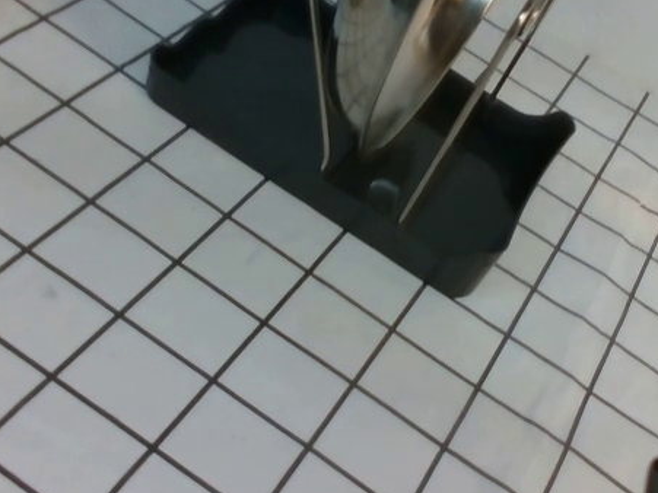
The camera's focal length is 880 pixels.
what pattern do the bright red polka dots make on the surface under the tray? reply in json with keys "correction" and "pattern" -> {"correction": "there are no red polka dots, the surface has dark lines on white", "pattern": "grid of squares"}
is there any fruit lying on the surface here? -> no, none in view
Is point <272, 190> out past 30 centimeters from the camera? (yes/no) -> yes
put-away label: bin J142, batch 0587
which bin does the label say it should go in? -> J142
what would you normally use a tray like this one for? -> holding or carrying small items
